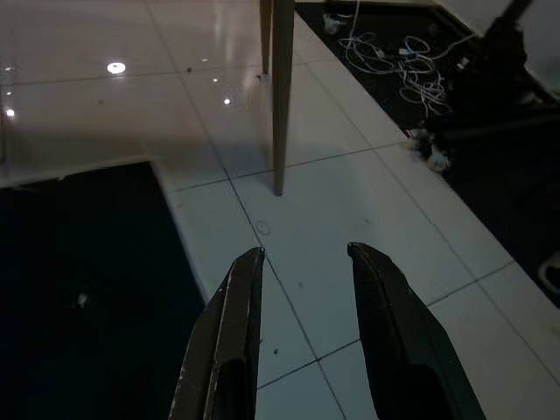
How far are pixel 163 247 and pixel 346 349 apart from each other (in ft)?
1.659

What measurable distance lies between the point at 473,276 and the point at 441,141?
45.9cm

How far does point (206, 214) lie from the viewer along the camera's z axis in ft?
3.129

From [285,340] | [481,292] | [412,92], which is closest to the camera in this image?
[285,340]

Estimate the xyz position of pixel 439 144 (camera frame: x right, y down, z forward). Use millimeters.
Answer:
(548, -206, 1214)

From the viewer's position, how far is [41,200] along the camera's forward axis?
34.11 inches

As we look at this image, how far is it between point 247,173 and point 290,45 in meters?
0.417

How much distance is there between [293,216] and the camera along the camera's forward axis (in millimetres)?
1017

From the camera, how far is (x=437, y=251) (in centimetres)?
106.0

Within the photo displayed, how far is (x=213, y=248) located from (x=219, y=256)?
0.084 ft

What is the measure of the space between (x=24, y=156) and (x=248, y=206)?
0.604 m

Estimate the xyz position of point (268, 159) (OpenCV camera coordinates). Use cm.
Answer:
(-3.8, -14.4, 112.7)

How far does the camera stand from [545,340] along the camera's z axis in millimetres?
959

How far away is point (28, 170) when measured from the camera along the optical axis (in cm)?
90.9

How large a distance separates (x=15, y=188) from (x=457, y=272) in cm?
120.5

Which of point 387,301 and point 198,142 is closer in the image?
point 387,301

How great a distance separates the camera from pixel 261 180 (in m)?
1.069

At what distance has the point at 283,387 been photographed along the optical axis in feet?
2.493

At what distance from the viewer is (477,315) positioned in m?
0.960

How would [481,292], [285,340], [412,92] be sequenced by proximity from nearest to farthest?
[285,340] → [481,292] → [412,92]

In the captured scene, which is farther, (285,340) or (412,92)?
(412,92)

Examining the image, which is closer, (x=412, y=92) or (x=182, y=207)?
(x=182, y=207)

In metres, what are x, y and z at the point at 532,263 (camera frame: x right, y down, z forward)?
(0.796, 0.186, 1.113)
